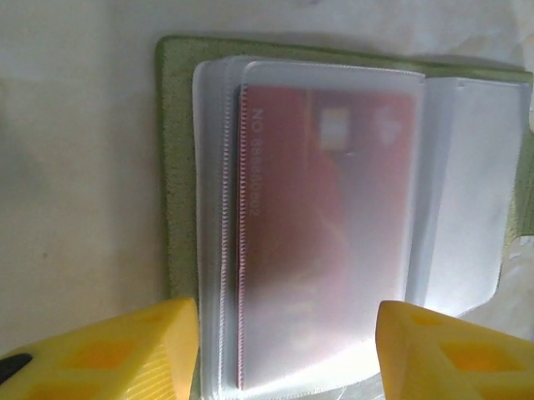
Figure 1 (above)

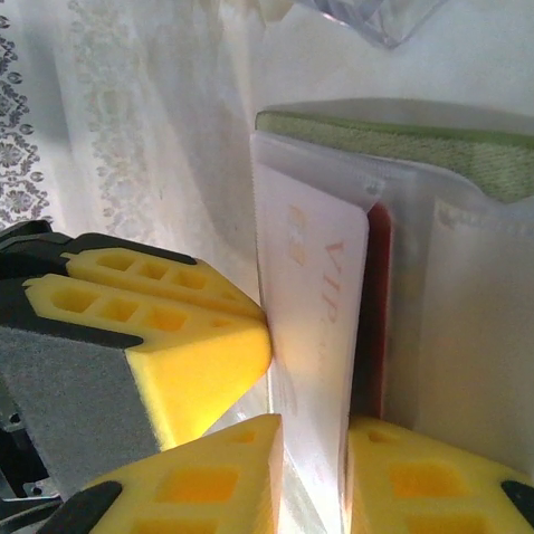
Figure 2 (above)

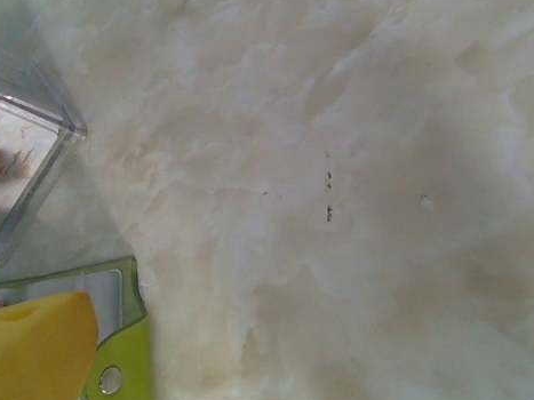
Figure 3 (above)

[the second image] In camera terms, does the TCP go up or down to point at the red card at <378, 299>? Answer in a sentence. Shift up, then it points at the red card at <378, 299>.
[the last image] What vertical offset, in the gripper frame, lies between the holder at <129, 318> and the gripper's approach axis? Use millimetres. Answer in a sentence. Shift 97 millimeters down to line up.
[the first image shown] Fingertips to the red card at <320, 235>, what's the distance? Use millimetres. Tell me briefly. Around 25 millimeters to the red card at <320, 235>.
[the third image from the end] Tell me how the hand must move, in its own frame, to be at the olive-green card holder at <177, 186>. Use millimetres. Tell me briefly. Roughly 27 millimeters left, 29 millimeters up and 14 millimeters forward.
